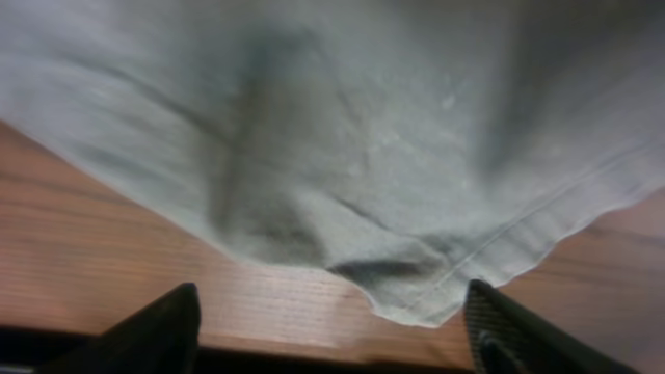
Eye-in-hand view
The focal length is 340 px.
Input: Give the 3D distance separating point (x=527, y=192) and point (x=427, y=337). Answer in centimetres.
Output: around 10.6 cm
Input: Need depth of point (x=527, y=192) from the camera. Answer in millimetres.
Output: around 116 mm
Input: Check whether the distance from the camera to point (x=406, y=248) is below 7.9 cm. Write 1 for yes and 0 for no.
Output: 0
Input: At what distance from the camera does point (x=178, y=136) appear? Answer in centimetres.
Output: around 11.0 cm
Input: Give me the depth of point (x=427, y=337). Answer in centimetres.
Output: around 18.3 cm
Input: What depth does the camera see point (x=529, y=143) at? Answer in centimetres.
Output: around 10.6 cm
